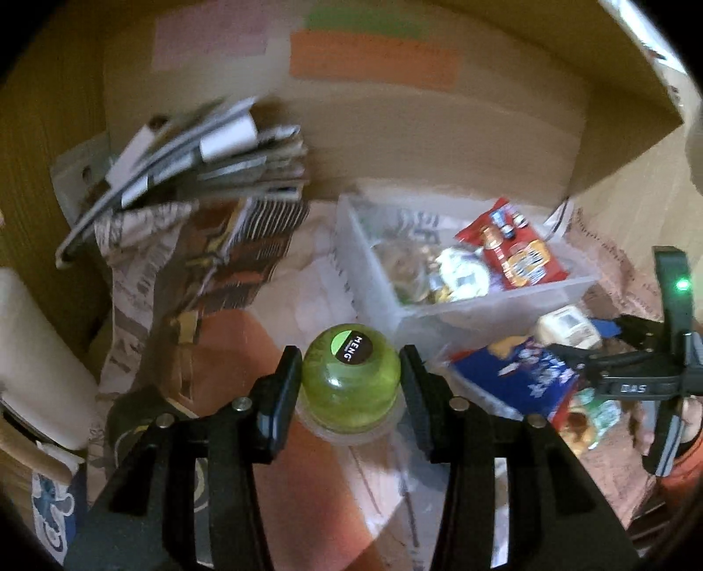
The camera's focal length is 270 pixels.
Find the distance between the cardboard wall @ (440, 132) and the camera. In mm, please. Leave out the unit. -> 309
Which sits in front relative to the camera, the green jelly cup @ (350, 378) or the surface at (135, 415)? -> green jelly cup @ (350, 378)
the depth at the surface at (298, 323)? In mm, please. Leave out the unit. -> 226
What's the distance to the surface at (498, 239) from the camera position? In mm, please. Leave out the unit. -> 237
What is the distance between the camera and the surface at (328, 463)? In mm, please. Leave out the unit. -> 139
Depth reading at the surface at (524, 253)? In mm, please. Leave out the unit. -> 230
Find the distance between the surface at (322, 233) and the camera. In mm, please. Leave out the unit. -> 275
